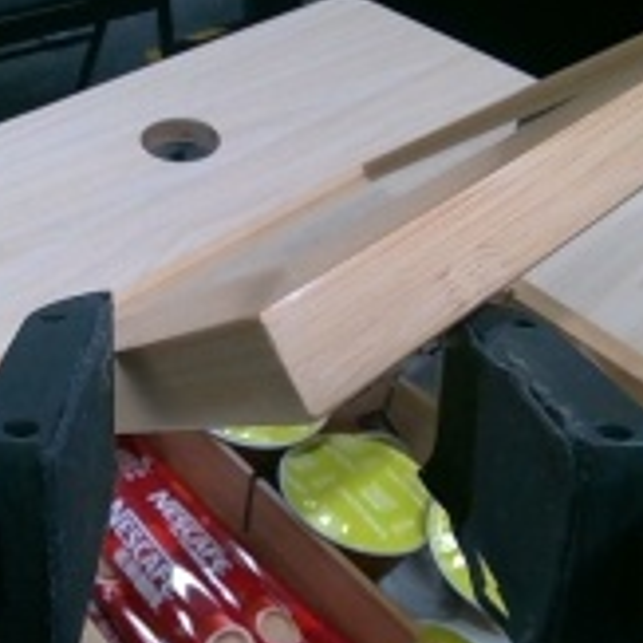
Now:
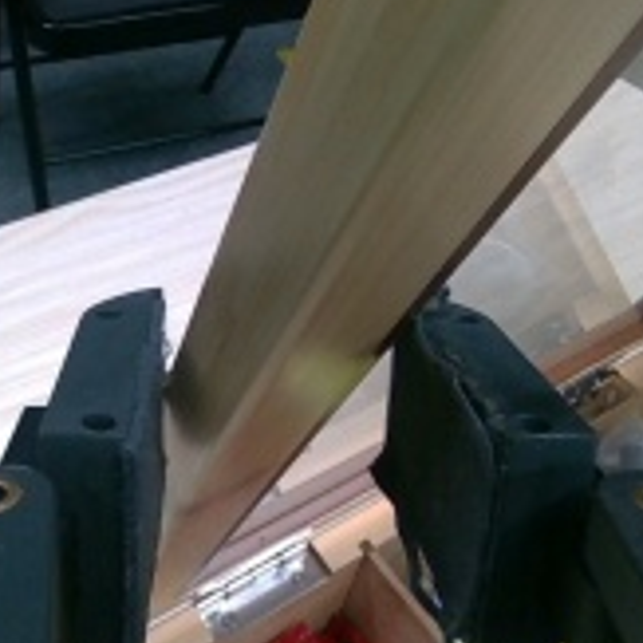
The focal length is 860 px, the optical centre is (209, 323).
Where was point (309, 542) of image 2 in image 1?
hidden
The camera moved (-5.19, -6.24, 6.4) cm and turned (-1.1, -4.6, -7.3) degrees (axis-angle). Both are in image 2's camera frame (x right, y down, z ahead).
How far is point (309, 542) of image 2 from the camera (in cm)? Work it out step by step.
Same point in image 1: hidden, so can't triangulate
Depth by eye ≈ 24.7 cm
